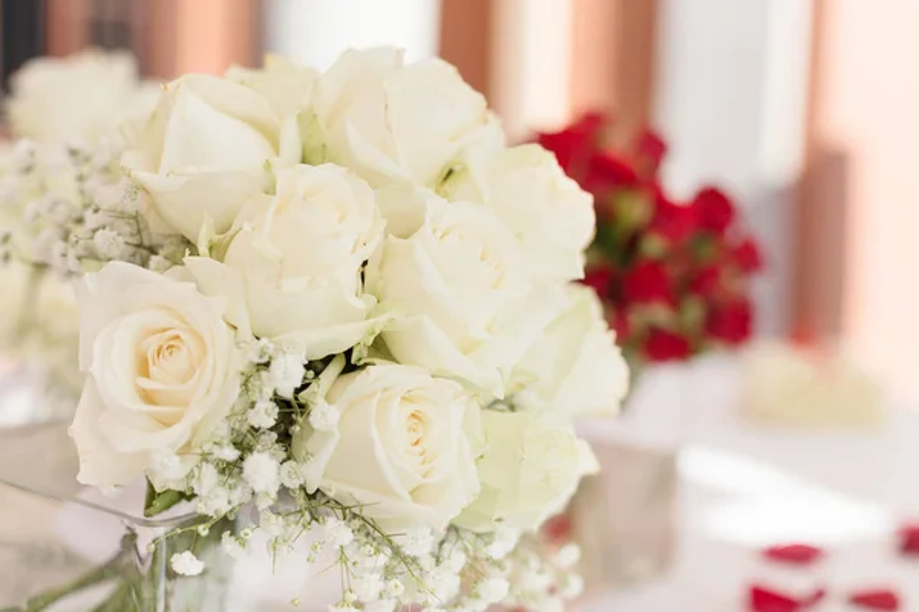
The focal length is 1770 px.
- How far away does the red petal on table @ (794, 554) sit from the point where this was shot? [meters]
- Somewhere near 1.20 m.
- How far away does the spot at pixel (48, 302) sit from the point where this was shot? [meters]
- Somewhere near 1.18 m.
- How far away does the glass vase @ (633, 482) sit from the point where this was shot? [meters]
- Somewhere near 1.21 m.
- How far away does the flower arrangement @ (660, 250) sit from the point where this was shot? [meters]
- Somewhere near 1.31 m.
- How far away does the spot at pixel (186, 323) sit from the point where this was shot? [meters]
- Somewhere near 0.84 m.
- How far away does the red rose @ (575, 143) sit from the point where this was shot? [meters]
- Somewhere near 1.30 m.
